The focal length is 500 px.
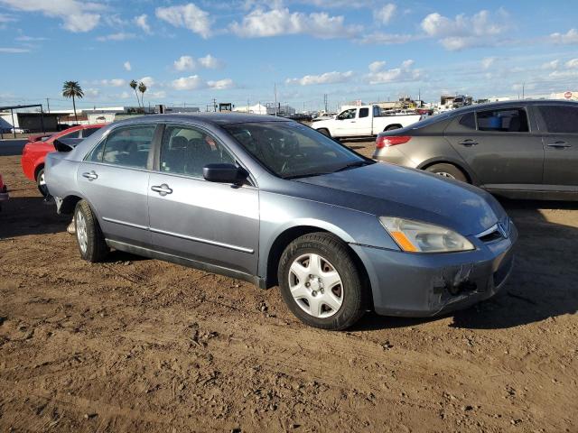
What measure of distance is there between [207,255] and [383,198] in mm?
1523

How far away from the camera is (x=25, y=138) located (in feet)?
148

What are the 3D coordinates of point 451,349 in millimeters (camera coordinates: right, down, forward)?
(1060, 871, 3238)

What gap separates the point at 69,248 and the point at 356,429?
4508mm

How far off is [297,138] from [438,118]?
342 cm

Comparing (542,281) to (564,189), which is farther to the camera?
(564,189)

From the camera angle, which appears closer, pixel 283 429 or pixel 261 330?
pixel 283 429

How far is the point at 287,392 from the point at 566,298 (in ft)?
8.27

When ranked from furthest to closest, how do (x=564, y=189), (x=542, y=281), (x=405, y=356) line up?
(x=564, y=189) → (x=542, y=281) → (x=405, y=356)

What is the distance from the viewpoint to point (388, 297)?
10.6 ft

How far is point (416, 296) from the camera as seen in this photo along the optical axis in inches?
125

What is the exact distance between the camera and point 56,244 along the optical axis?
6012 millimetres

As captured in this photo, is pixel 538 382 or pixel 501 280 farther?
pixel 501 280

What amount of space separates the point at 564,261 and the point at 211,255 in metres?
3.38

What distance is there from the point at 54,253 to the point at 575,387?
5.18m

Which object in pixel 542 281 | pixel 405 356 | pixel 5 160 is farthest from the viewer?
pixel 5 160

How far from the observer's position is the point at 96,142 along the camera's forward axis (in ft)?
16.9

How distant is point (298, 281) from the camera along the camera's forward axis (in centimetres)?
355

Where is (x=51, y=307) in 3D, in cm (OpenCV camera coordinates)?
(-195, 74, 406)

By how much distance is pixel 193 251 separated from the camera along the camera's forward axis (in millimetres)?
4125

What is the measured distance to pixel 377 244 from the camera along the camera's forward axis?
320 cm

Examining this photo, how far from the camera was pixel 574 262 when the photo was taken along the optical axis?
4723 mm

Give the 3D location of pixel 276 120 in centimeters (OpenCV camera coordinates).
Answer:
(-12, -95, 489)
